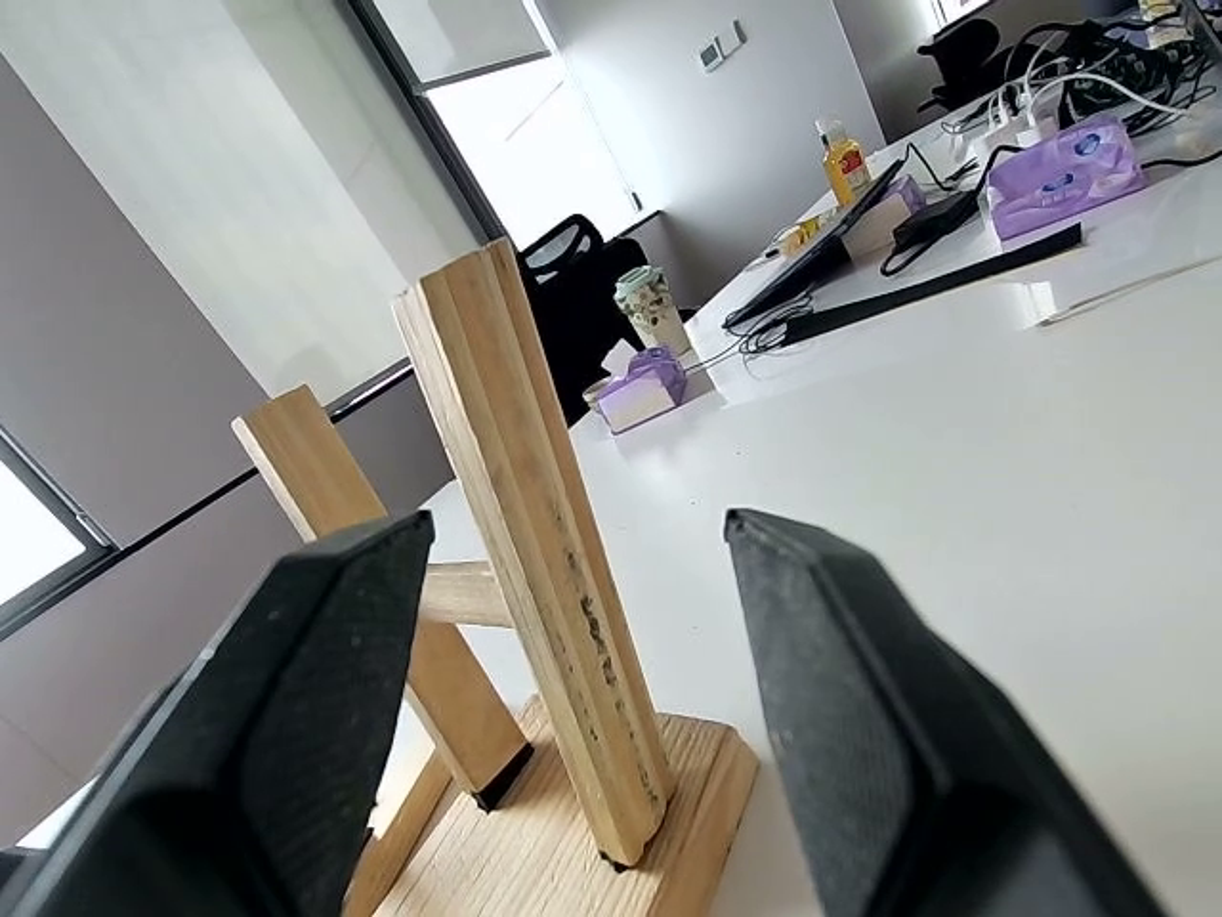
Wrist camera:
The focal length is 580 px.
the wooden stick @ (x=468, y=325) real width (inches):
1.4
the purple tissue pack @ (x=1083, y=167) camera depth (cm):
55.5
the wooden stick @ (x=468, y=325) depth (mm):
159
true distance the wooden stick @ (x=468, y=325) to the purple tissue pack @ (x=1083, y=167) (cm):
69.7
